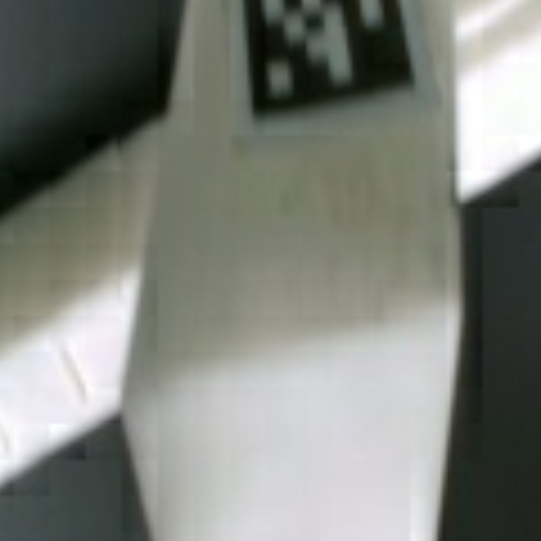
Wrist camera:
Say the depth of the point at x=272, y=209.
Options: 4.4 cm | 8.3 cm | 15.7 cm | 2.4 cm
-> 8.3 cm
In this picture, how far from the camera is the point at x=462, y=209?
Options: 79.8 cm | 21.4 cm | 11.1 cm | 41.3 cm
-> 21.4 cm
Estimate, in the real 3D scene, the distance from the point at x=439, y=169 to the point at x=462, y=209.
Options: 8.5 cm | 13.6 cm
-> 13.6 cm
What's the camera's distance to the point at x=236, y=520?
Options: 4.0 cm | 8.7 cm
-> 8.7 cm
